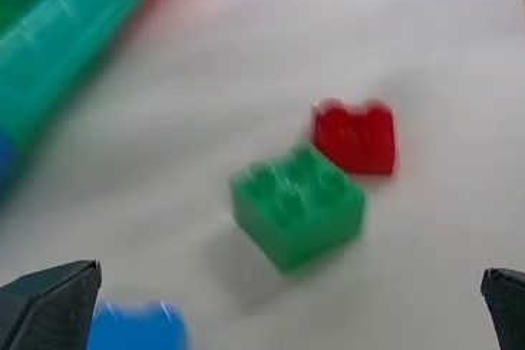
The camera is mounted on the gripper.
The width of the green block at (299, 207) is 38 mm.
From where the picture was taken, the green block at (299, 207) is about 179 mm away.
